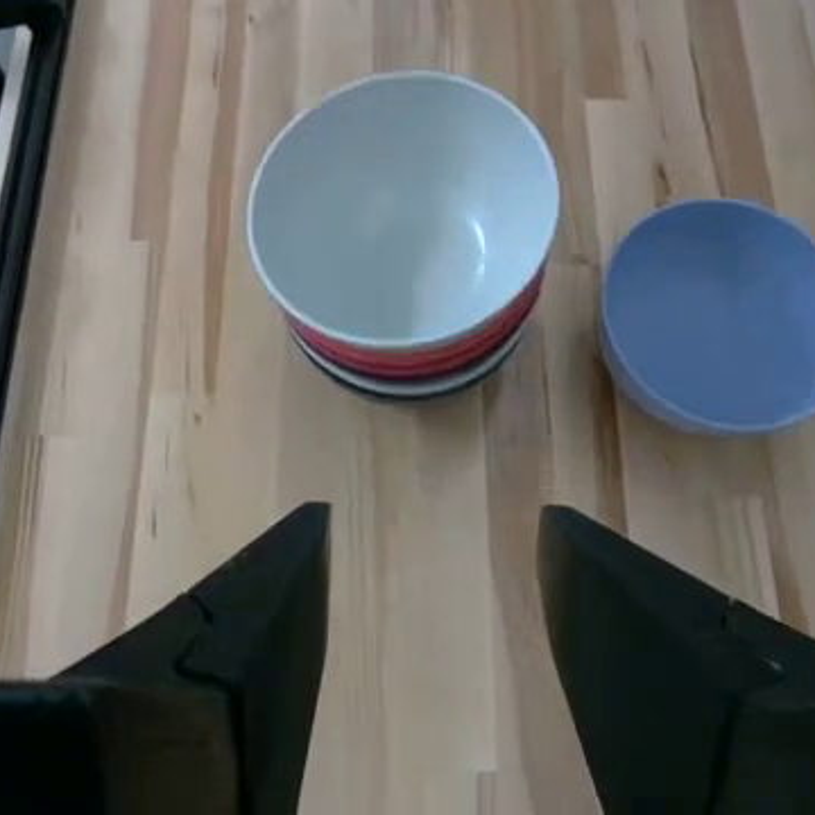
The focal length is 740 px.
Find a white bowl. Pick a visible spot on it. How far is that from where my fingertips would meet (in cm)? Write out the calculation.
Where the fingertips would meet: pixel (448, 542), depth ≈ 11.0 cm
White bowl: pixel (404, 191), depth ≈ 39.8 cm
Forward = object depth - fingertip depth = 39.8 - 11.0 = 28.8 cm
Right of the fingertips ≈ 0.3 cm
Down from the fingertips ≈ -14.0 cm
Distance = √(forward² + right² + down²) = √(28.8² + 0.3² + (-14.0)²) = 32.0 cm
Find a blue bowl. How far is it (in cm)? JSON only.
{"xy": [730, 309], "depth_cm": 48.0}
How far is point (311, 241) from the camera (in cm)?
38.5
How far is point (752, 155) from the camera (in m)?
0.554
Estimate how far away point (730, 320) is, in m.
0.479
